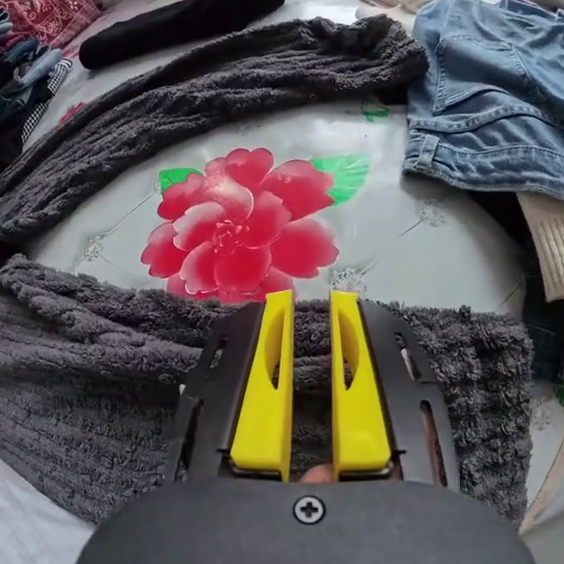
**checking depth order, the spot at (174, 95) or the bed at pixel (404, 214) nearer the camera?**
the bed at pixel (404, 214)

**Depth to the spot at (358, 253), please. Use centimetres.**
22.7 cm

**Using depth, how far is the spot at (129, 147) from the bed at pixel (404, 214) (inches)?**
13.4 in

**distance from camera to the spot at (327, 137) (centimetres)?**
27.5 cm

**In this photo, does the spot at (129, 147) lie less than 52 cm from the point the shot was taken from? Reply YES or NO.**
YES

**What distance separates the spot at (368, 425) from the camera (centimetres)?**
6.2 cm

